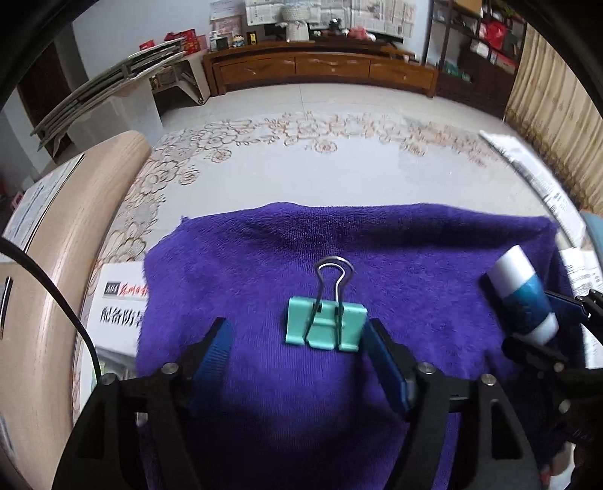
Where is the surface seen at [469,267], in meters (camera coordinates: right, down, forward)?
(0.133, 0.004, 0.145)

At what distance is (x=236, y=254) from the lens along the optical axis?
0.140 m

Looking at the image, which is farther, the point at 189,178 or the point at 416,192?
the point at 189,178

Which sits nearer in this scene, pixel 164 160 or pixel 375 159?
pixel 375 159

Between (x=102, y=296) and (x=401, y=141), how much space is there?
364 mm

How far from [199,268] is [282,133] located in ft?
0.668

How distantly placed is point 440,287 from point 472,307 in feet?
0.102

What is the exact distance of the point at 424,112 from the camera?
1.185 m

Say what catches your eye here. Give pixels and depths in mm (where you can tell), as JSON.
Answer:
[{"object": "tube", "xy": [524, 294]}, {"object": "wooden TV cabinet", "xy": [320, 68], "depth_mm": 1263}, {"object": "mint-green binder clip", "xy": [325, 323], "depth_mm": 119}, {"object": "purple towel", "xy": [415, 256], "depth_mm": 151}]

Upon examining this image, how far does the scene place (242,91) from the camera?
4.571 ft

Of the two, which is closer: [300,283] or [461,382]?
[461,382]

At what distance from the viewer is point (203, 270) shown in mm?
130

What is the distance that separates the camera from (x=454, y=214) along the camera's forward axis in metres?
0.132

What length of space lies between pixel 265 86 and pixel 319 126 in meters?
1.679

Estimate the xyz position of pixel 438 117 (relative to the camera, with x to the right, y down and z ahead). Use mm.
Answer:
(977, -1007, 1164)

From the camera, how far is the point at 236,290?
0.139 m

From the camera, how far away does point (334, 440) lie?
0.098 metres

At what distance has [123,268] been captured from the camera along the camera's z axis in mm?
164
